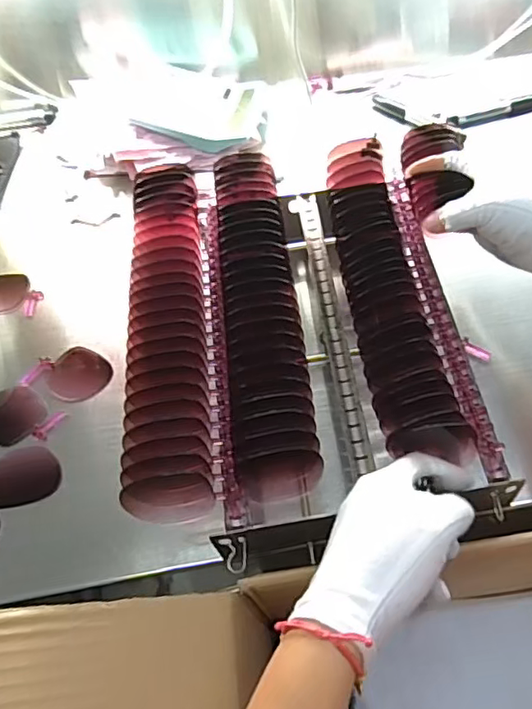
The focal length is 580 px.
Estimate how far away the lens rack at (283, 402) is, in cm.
44.3
